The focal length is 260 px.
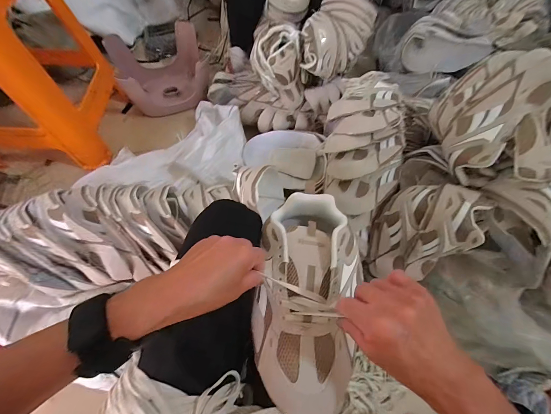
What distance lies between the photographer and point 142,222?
1.766 feet

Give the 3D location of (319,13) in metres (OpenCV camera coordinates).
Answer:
(0.116, -0.507, 0.678)

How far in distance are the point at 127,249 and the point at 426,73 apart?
1.027m

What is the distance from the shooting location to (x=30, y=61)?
611mm

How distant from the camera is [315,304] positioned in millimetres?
310

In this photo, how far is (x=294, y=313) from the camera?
0.306 meters

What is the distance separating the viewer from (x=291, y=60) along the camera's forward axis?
0.695 metres

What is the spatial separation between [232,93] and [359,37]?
45.7 centimetres

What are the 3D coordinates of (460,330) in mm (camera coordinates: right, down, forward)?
(423, 282, 589)

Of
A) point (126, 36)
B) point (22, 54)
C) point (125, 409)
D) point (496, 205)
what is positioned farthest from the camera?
point (126, 36)

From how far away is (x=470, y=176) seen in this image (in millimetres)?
567

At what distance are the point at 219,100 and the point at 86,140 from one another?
1.448 ft

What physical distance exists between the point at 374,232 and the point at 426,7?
1.020m

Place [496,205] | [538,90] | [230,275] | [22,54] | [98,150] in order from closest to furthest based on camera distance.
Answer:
[230,275] < [538,90] < [496,205] < [22,54] < [98,150]

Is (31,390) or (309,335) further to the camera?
(309,335)

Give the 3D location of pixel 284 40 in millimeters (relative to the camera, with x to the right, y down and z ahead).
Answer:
(23, -455, 705)

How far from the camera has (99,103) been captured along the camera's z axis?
32.00 inches

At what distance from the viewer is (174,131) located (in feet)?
3.249

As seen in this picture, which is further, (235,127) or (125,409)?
(235,127)

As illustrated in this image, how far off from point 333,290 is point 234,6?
3.120ft

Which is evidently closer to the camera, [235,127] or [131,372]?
[131,372]

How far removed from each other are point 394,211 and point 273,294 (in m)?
0.400

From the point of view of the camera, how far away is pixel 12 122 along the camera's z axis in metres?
0.852
